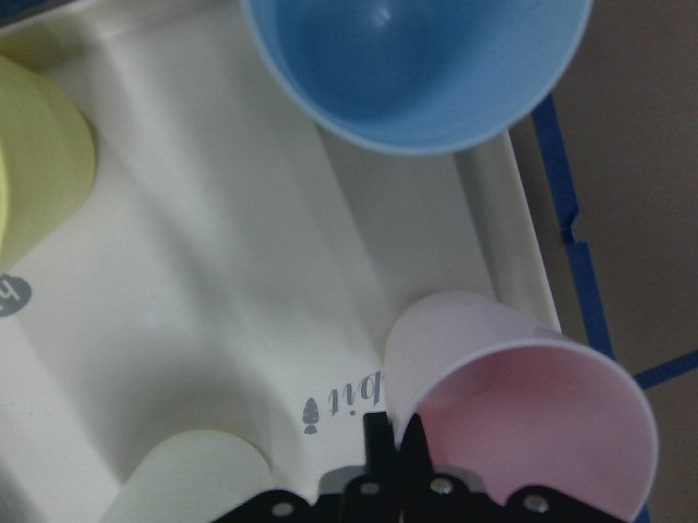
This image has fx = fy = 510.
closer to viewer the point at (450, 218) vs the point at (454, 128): point at (454, 128)
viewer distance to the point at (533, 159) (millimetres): 208
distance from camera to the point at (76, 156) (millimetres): 157
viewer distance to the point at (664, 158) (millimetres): 215
